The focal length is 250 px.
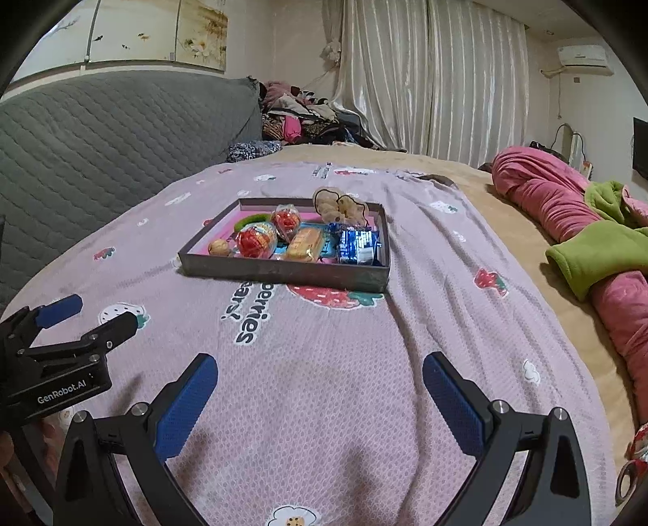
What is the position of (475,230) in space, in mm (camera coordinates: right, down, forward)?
(325, -110, 446)

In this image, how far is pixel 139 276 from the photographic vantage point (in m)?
0.313

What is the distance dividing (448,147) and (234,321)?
282.6cm

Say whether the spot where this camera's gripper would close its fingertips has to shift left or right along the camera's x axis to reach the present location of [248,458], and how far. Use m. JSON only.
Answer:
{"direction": "left", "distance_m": 0.052}

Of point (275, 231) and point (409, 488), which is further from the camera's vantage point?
point (275, 231)

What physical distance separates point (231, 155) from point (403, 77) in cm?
201.3

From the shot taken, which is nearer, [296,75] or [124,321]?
[124,321]

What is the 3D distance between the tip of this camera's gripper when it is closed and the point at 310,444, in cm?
7.9

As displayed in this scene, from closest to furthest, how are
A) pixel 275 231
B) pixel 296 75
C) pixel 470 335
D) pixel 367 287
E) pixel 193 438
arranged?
1. pixel 193 438
2. pixel 470 335
3. pixel 367 287
4. pixel 275 231
5. pixel 296 75

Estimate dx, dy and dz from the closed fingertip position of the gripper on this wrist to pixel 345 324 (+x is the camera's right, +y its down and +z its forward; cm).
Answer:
(2.3, 0.6, 12.5)

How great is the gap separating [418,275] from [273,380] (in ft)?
0.755

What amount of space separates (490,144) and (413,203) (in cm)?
263.4

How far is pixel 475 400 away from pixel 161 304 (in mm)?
332

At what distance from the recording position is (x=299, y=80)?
201.9 centimetres

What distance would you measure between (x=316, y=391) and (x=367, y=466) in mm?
73

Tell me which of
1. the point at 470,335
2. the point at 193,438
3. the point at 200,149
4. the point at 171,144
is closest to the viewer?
the point at 193,438

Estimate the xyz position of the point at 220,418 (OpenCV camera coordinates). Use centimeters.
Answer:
(-7.8, 10.4, 15.9)

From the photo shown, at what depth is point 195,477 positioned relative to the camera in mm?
116

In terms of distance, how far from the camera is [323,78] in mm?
1984

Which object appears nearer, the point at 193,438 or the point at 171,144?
the point at 193,438

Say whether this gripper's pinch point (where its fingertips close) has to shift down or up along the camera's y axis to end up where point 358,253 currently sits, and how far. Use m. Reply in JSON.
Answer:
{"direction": "up", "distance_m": 0.075}

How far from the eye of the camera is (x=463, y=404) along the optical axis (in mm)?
71

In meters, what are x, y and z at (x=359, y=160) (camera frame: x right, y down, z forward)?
(0.179, -0.577, 1.061)

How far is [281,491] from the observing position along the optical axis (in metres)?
0.117

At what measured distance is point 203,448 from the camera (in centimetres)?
13.6

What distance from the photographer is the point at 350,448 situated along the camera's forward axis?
0.476 feet

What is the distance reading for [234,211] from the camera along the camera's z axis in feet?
1.604
